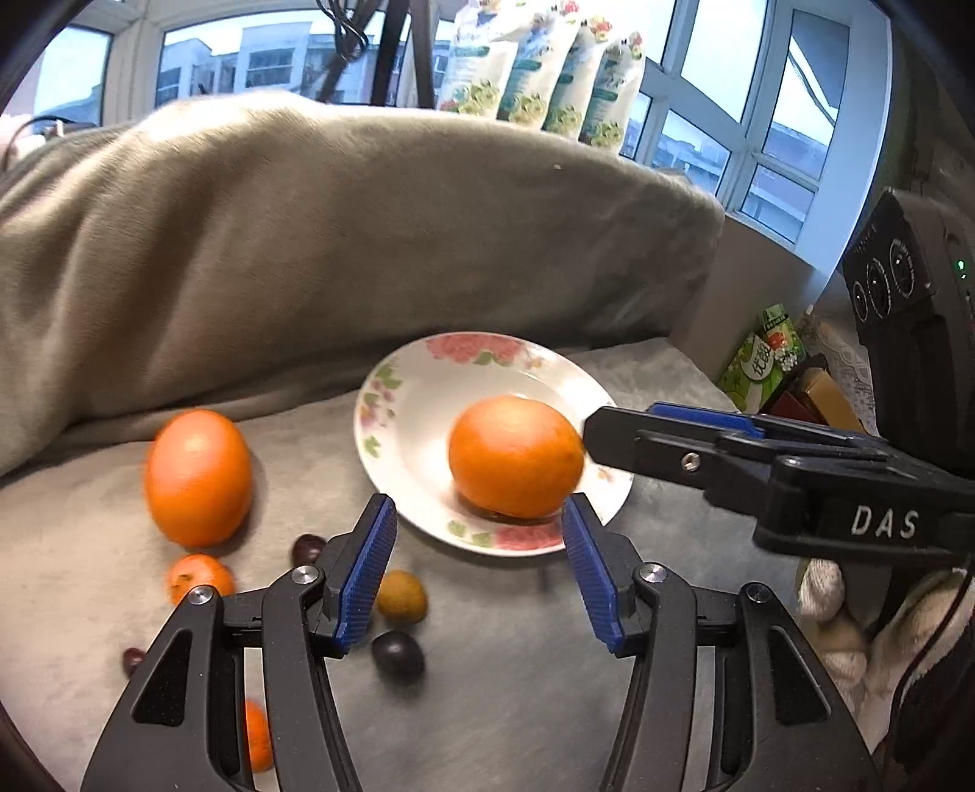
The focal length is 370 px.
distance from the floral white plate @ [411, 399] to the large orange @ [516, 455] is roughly 10.8 centimetres
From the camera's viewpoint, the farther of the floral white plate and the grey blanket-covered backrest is the floral white plate.
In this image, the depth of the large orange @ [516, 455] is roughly 16.2 centimetres.
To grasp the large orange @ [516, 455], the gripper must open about 6.5 centimetres.
